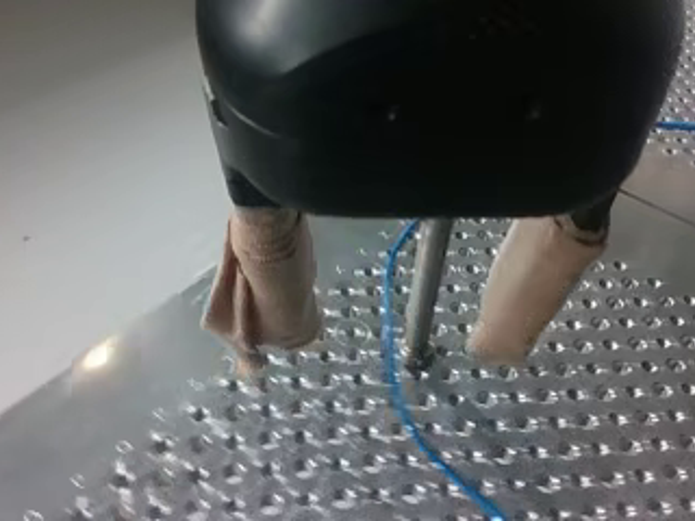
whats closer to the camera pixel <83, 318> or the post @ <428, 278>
the post @ <428, 278>
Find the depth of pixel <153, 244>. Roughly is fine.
approximately 0.36 m
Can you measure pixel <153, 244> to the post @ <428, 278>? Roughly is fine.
approximately 0.17 m
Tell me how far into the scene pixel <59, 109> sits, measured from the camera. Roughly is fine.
approximately 0.45 m
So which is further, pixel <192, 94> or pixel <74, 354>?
pixel <192, 94>
